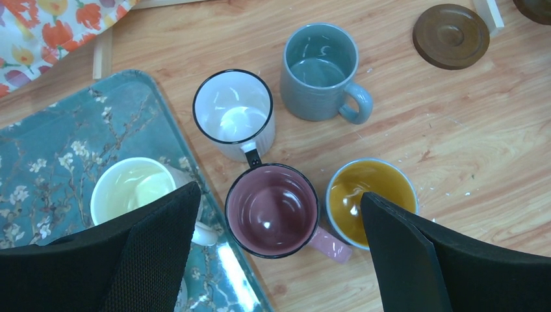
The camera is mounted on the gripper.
(1) An arrow drawn on the photo from the pink mug at pixel (273, 209) to the cream mug at pixel (126, 188) points which way horizontally, left or right?
(A) left
(B) right
Solution: (A)
(2) Which sideways nudge to the pink mug at pixel (273, 209) is the risky one with the cream mug at pixel (126, 188) nearby, right or left from the camera's view?
(A) right
(B) left
Solution: (B)
